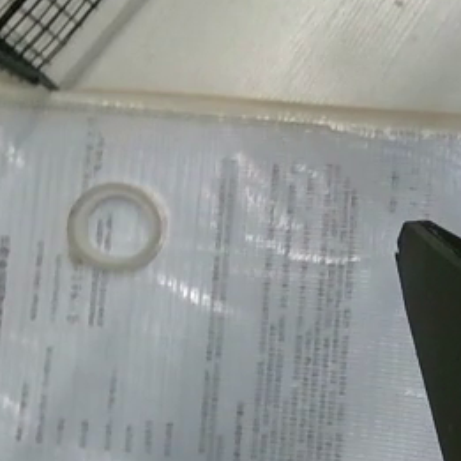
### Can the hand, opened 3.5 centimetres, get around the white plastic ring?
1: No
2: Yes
1: No

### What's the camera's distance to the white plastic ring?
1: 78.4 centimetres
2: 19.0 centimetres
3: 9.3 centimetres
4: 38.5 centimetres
4: 38.5 centimetres

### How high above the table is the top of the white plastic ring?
1.7 centimetres

